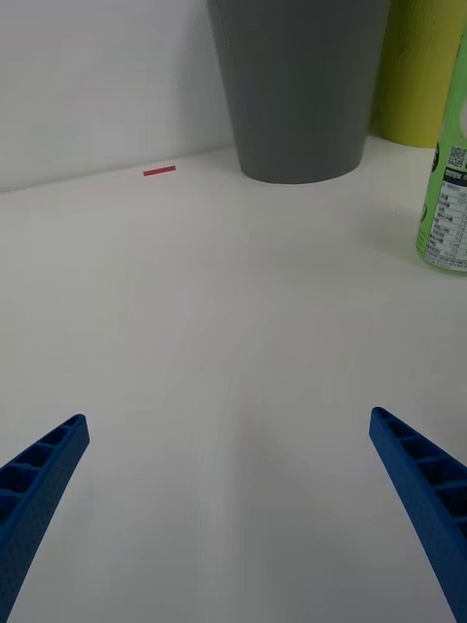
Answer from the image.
Input: Less than 40 cm from the camera: is that where the bottle at 448,176 is?
Output: Yes.
Input: Find the depth of the point at 320,245. Answer in cm.
Output: Roughly 33.5 cm.
Input: Estimate how far from the lens the gray bin at 296,89 is. Answer in cm.
Output: Roughly 37.8 cm.
Input: Which of these two is further from the camera: the point at 260,32, the point at 121,545?
Output: The point at 260,32.
Input: Can you measure the gray bin at 296,89 to the point at 310,560 in cm?
Output: Roughly 39.5 cm.
Input: Depth-wise, which is further back, the point at 310,560 or the point at 157,3?
Output: The point at 157,3.
